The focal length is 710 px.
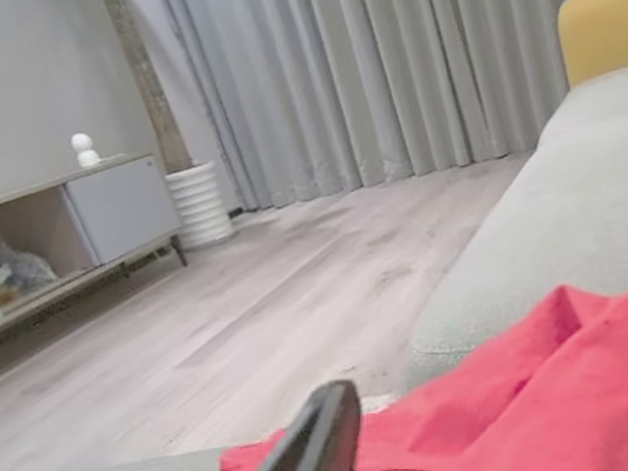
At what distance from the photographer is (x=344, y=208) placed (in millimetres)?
3547

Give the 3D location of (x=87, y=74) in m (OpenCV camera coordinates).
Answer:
(-0.947, -0.679, 3.541)

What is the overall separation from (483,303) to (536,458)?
1.348 ft

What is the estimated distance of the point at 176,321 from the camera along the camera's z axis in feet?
7.88

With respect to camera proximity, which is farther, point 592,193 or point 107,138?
point 107,138

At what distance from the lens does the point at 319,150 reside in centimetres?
405.1

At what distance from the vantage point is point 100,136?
3.52 m

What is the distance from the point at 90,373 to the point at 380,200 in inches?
65.73

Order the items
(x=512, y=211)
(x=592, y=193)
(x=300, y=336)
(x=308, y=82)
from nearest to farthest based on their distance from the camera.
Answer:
(x=592, y=193) < (x=512, y=211) < (x=300, y=336) < (x=308, y=82)

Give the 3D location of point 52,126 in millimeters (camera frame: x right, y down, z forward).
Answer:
(-1024, -422, 3307)

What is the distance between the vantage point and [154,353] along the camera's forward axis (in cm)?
211.8

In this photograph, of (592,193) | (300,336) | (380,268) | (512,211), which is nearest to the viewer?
(592,193)

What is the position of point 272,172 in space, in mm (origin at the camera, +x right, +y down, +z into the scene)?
(-206, -338, 4190)

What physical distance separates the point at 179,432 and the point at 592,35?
216.9cm

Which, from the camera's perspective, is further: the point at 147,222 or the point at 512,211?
the point at 147,222

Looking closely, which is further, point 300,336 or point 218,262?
point 218,262

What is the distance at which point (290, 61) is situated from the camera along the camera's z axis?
13.054 ft

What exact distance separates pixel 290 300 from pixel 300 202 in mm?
1971

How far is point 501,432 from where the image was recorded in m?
0.27

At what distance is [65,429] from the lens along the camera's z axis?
69.36 inches

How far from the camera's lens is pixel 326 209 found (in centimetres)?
360.6

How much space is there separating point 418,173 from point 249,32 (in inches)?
43.76

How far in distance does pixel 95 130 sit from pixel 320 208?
3.381 ft
